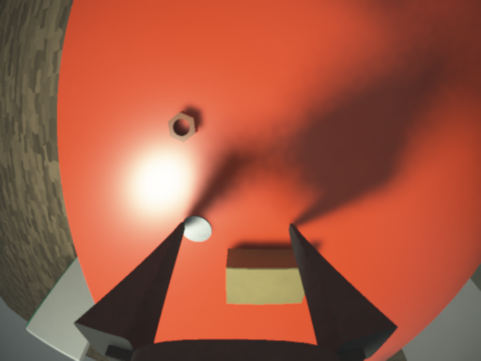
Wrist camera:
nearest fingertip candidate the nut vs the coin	the coin
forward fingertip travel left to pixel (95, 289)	1 centimetre
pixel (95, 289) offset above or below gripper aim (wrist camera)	down: 11 centimetres
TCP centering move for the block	right: 2 centimetres, down: 3 centimetres
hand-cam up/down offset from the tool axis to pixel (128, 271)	down: 6 centimetres
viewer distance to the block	15 centimetres
